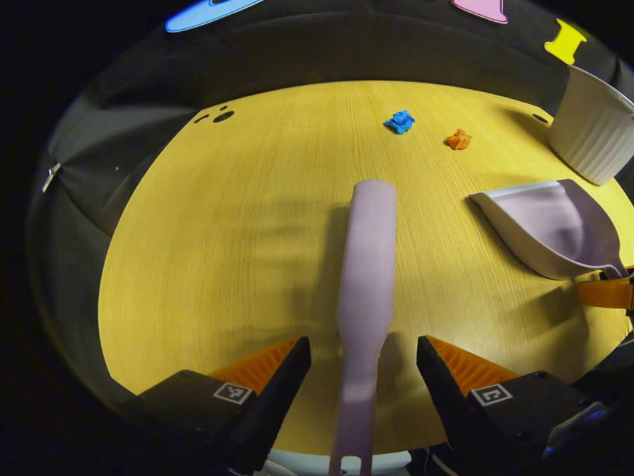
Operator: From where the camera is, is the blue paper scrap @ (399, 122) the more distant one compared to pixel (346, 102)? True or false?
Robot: False.
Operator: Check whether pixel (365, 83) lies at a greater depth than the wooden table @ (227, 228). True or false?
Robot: True.
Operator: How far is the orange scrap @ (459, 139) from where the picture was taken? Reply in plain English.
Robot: In this image, the depth of the orange scrap @ (459, 139) is roughly 26 cm.
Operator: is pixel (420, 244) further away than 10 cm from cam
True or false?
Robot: True.
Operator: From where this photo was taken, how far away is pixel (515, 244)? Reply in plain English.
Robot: Pixel (515, 244) is at a depth of 17 cm.
